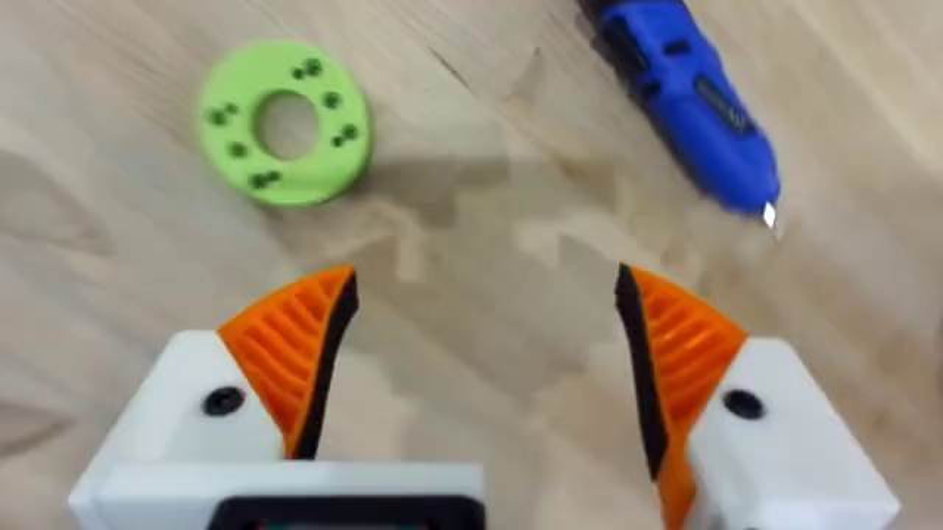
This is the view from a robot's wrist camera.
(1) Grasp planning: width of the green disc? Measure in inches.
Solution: 3.5 inches
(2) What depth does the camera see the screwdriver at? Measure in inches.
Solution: 12.0 inches
